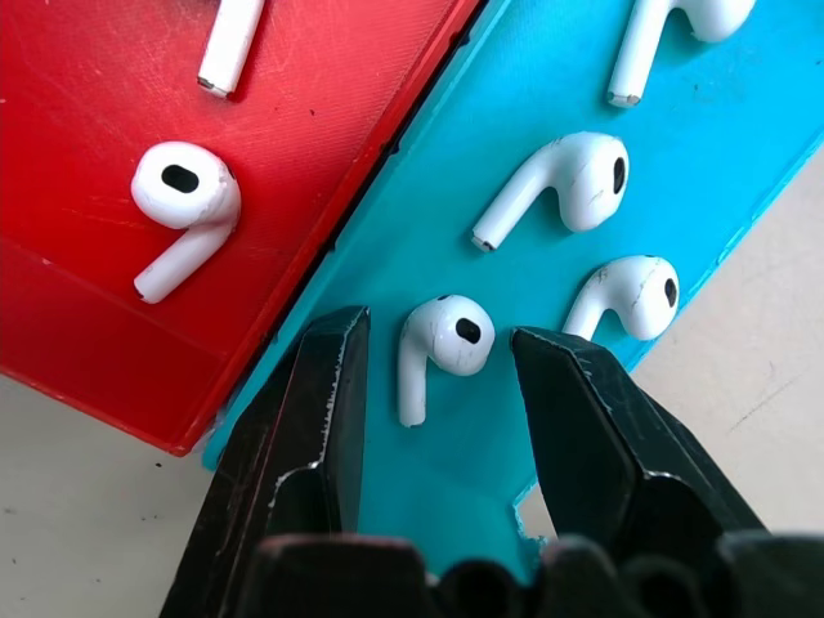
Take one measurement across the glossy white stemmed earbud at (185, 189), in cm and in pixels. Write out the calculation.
Physical size: about 2.3 cm
Edge pixels: (184, 143), (188, 275)
Size in the image = sqrt((188 - 184)^2 + (275 - 143)^2) = 132 px
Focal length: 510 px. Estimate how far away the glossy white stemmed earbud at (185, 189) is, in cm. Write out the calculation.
Distance = focal length * physical size / size in the image = 510 * 2.3 / 132 = 8.9 cm
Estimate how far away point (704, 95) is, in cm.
9.9
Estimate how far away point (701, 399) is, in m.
0.121
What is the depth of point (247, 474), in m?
0.063
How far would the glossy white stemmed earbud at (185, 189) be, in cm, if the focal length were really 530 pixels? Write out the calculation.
Distance = focal length * physical size / size in the image = 530 * 2.3 / 132 = 9.2 cm
